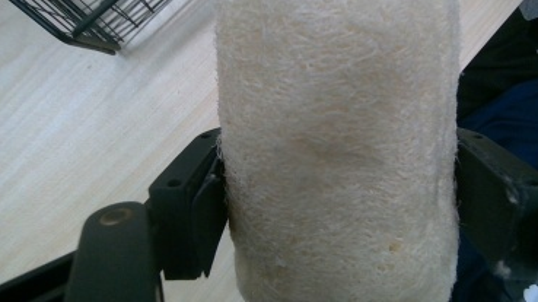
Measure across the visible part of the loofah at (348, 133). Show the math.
Real size ≈ 5.7 cm
Opposite edges: (222, 133), (455, 133)
Apparent size = 455 - 222 = 233 px
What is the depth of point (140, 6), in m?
0.20
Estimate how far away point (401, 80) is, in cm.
6.4
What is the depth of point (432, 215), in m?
0.07
